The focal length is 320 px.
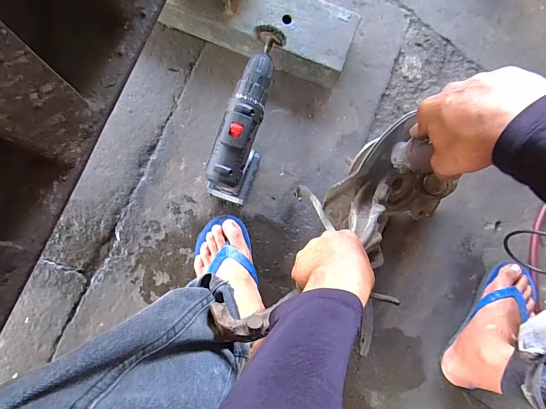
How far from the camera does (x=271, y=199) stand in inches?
24.42

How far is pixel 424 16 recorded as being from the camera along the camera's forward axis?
709 millimetres

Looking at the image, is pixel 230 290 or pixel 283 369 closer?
pixel 283 369

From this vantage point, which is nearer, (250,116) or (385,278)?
(250,116)

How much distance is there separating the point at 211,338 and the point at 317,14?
0.589 m

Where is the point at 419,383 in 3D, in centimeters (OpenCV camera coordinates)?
(26.9, 33.0, 59.2)

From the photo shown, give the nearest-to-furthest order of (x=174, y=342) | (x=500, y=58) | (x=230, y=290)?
(x=174, y=342), (x=230, y=290), (x=500, y=58)

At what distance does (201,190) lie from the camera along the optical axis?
1.988 ft

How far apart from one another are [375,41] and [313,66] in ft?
0.611

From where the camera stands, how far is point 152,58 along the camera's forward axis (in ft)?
2.092

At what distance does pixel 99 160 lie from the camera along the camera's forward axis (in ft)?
1.955

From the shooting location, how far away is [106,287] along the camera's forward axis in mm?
574

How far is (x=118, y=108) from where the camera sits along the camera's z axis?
61.3 cm

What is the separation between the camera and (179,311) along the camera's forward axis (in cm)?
31.3

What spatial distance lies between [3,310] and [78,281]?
1.481ft

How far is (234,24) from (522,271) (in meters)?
0.715

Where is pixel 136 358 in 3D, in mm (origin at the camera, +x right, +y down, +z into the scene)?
(-103, 117, 243)

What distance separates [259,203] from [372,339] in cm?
32.4

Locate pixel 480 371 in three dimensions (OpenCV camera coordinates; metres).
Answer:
(0.330, 0.266, 0.511)

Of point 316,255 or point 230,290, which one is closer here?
point 316,255

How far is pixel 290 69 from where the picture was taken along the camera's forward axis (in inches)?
25.45

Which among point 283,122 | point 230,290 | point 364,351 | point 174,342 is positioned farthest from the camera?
point 283,122

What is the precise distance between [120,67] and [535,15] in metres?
0.949
